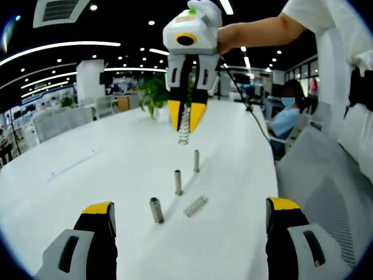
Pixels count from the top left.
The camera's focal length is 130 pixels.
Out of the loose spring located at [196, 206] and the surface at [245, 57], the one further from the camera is the surface at [245, 57].
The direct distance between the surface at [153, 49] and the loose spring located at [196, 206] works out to 225.1 inches.
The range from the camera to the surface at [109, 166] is 13.7 inches.
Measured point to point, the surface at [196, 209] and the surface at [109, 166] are 11.1 inches apart.
